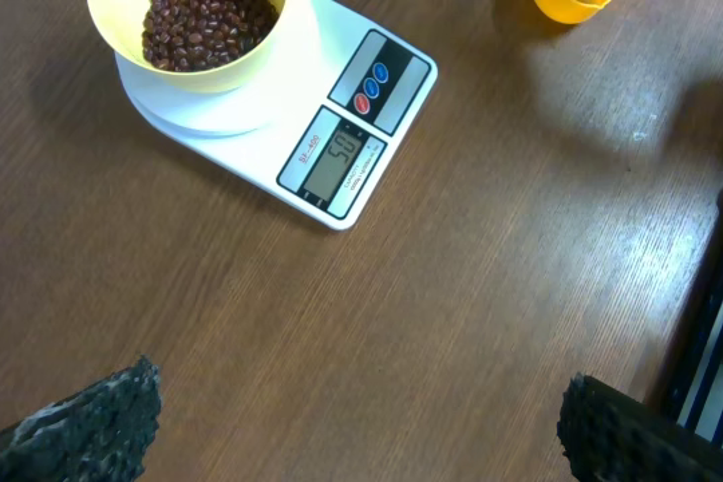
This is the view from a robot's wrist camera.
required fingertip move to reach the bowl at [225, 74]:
Left by 9 centimetres; up by 5 centimetres; forward by 21 centimetres.
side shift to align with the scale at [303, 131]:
Left by 5 centimetres.
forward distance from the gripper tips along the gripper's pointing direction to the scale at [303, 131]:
24 centimetres.
